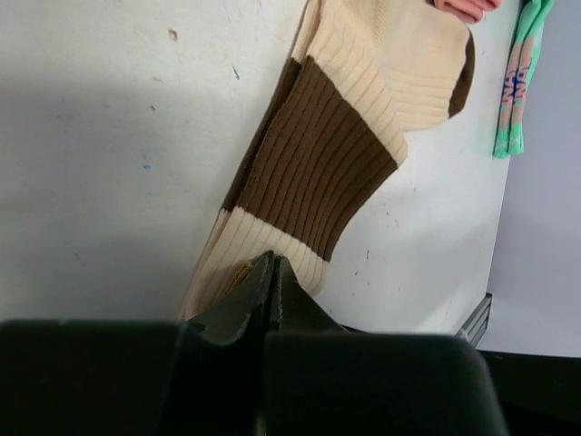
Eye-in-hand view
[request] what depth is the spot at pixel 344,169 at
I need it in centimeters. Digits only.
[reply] 17.3
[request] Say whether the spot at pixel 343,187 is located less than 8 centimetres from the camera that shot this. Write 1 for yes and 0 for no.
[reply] 0
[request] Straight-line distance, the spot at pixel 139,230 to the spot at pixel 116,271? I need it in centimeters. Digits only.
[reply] 1.4
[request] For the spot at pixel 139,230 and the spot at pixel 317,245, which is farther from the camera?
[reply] spot at pixel 317,245
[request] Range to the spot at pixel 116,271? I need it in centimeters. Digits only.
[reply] 10.5
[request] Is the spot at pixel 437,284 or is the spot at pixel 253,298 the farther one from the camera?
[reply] spot at pixel 437,284
